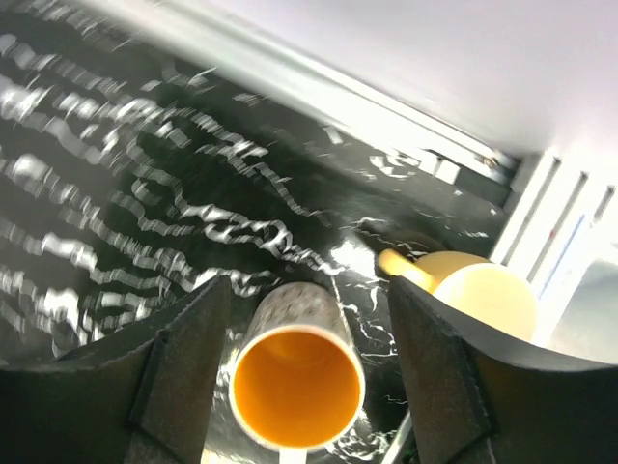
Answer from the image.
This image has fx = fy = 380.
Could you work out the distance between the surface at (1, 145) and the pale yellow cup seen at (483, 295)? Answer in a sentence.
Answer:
From the surface at (1, 145) to the pale yellow cup seen at (483, 295) it is 428 millimeters.
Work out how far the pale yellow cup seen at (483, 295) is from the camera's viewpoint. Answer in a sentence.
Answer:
The pale yellow cup seen at (483, 295) sits 267 millimeters from the camera.
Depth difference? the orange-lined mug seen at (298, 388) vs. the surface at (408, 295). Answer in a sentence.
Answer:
How much farther the orange-lined mug seen at (298, 388) is than the surface at (408, 295) from the camera: 193 millimeters.
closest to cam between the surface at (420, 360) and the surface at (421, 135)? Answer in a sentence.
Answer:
Between the surface at (420, 360) and the surface at (421, 135), the one closer to the camera is the surface at (420, 360).
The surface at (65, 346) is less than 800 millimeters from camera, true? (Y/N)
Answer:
Y
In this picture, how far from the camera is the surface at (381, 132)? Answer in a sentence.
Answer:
From where the picture was taken, the surface at (381, 132) is about 344 millimeters away.
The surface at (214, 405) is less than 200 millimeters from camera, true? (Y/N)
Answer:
N
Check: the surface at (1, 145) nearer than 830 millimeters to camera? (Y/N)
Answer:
Y
